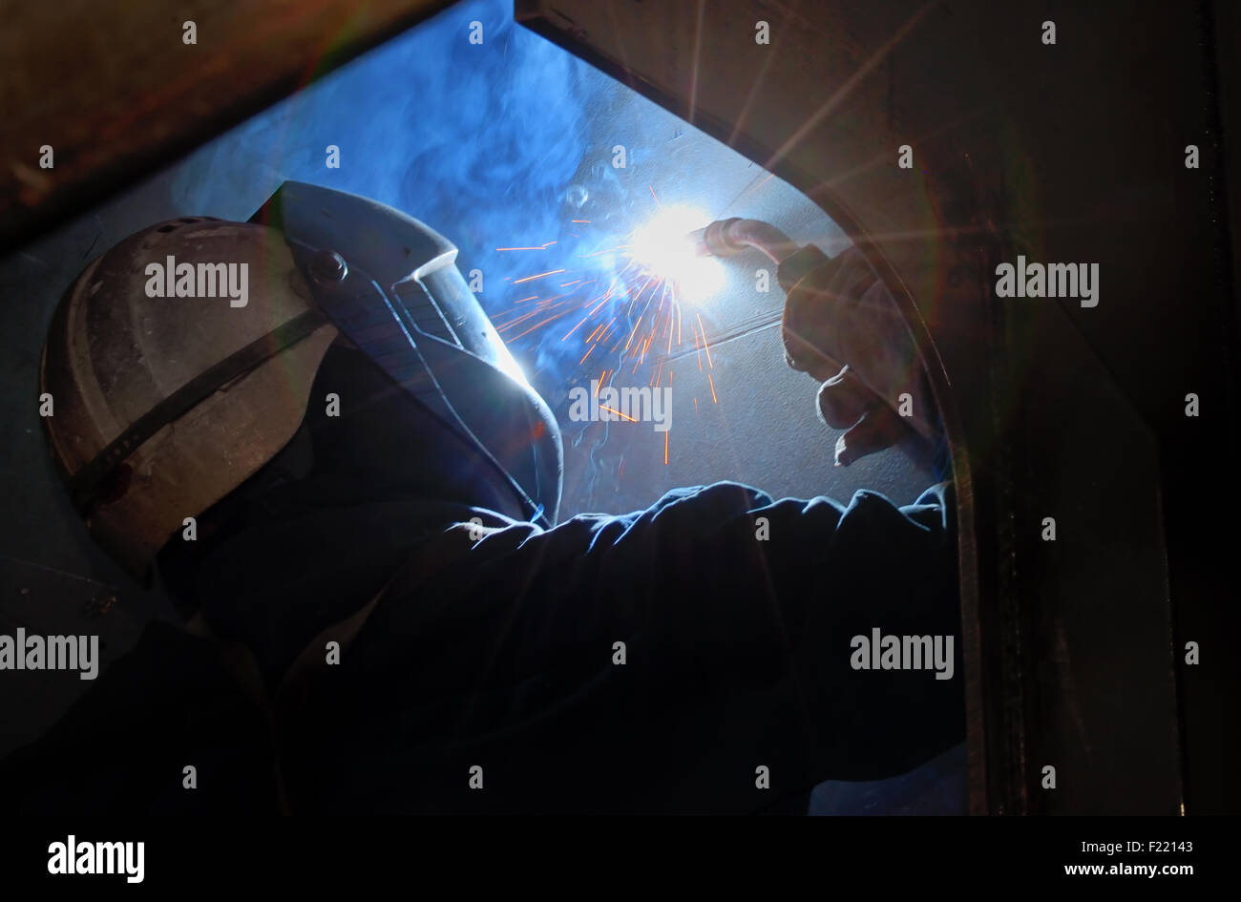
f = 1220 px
Q1. wondering how long the dark welding visor at x=422, y=327 is
(Unit: centimetres)
A1. close to 31 centimetres

Q2. Let me know the depth of the torch nozzle at x=741, y=240. (Unit: centimetres)
A2. Approximately 89 centimetres.

Q3. Could you estimate how far the welding helmet at x=260, y=358 is from the camera? (Unit: centimetres)
A3. 85 centimetres from the camera.

Q4. What is the longest measurement of the welding helmet at x=260, y=358? (Unit: centimetres)
A4. It comes to about 32 centimetres.

Q5. Would a 1.1 centimetres slot accommodate the torch nozzle at x=741, y=240 widthwise?
A5. No.

Q6. Distance of the dark welding visor at x=422, y=327 from the lens? (Unit: centimetres)
A6. That's 88 centimetres.

